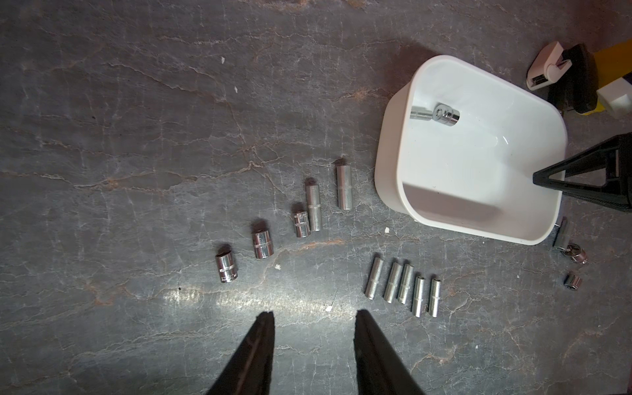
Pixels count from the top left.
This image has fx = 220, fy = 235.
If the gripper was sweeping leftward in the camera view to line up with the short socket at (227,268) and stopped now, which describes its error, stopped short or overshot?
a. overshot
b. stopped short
b
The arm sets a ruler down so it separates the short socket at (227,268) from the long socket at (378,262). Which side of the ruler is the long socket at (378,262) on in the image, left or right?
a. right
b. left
a
